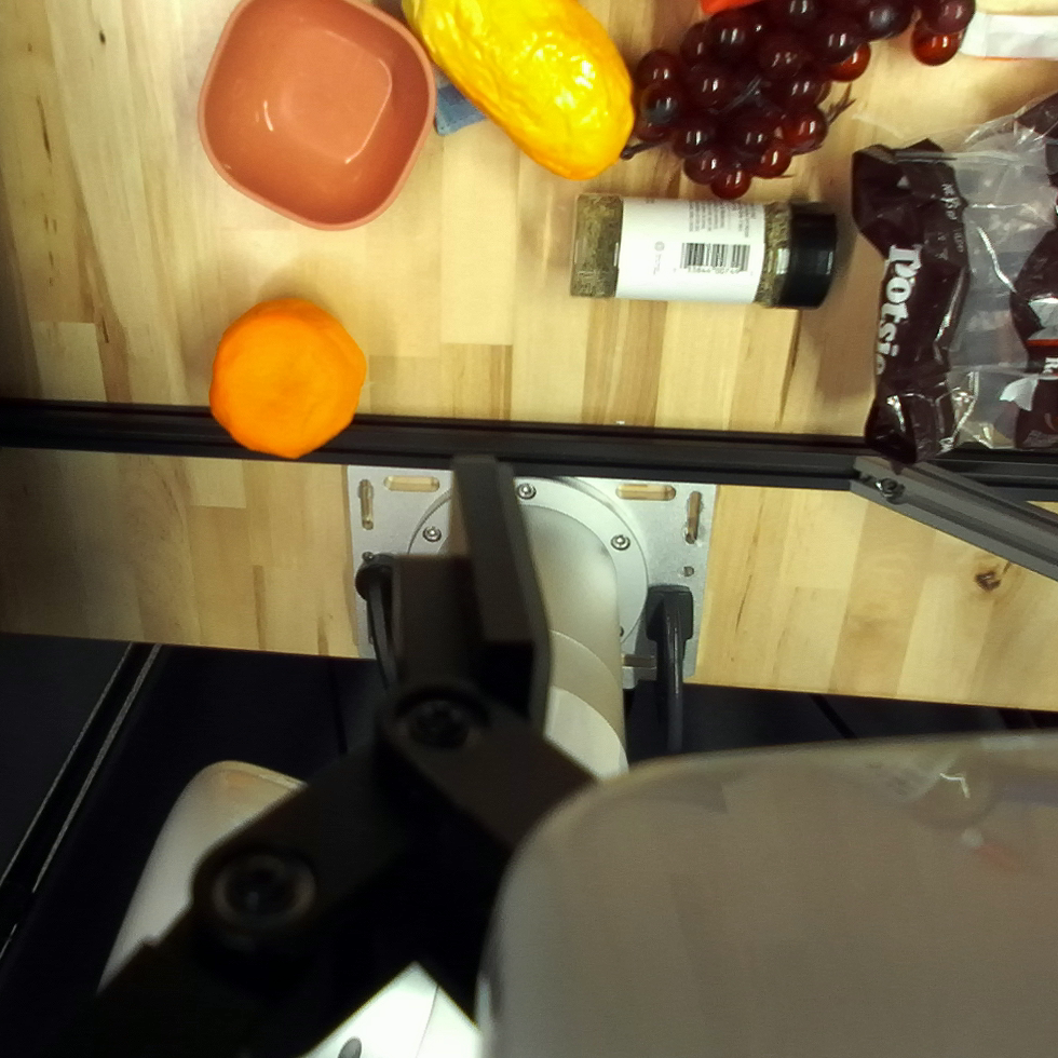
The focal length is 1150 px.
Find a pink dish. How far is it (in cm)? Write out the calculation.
Location: (319, 102)
Edge pixels: (266, 205), (363, 3)
Size in the image = sqrt((363 - 266)**2 + (205 - 3)**2) = 224 px
Real size ~ 9.4 cm
Depth = focal length * real size / size in the image = 1150 * 9.4 / 224 = 48.3 cm
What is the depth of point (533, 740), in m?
0.100
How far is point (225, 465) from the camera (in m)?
0.614
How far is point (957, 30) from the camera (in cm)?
43.3
